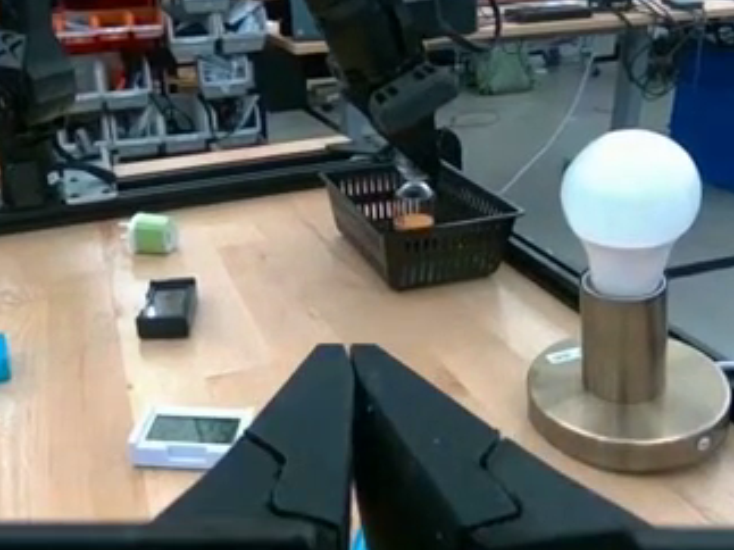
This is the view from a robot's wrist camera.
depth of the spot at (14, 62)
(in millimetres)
594 mm

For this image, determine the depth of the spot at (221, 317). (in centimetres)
51.9 cm

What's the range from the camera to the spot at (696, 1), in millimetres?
2787 mm

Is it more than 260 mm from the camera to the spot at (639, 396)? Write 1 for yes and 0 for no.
1

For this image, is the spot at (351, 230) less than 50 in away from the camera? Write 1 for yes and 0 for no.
1

